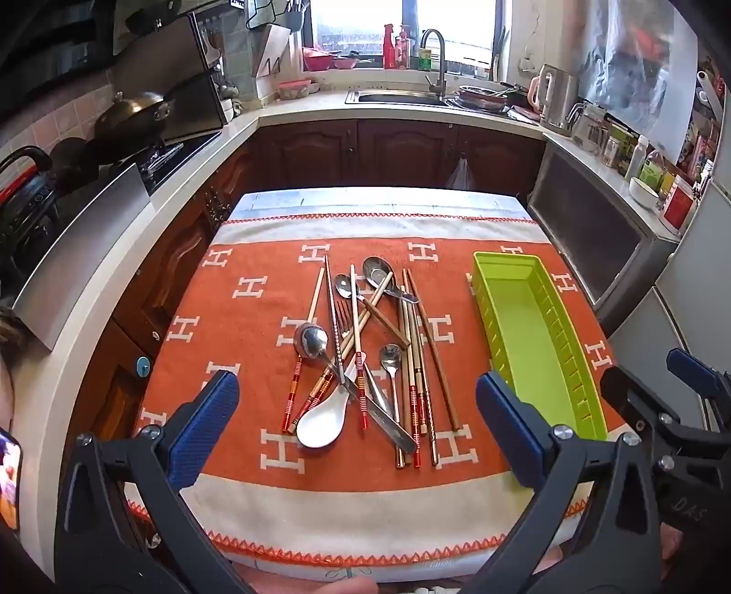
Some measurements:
Tell me the distance between the camera and the surface at column 293, row 312.
a. 30.7 inches
b. 6.8 inches
c. 14.4 inches
d. 65.3 inches
Answer: c. 14.4 inches
What's the distance from my viewpoint to the surface at column 533, row 223?
a. 20.4 inches
b. 35.9 inches
c. 11.6 inches
Answer: a. 20.4 inches
Out of the surface at column 245, row 460 and the surface at column 444, row 331, which one is the farther away?
a. the surface at column 444, row 331
b. the surface at column 245, row 460
Answer: a. the surface at column 444, row 331
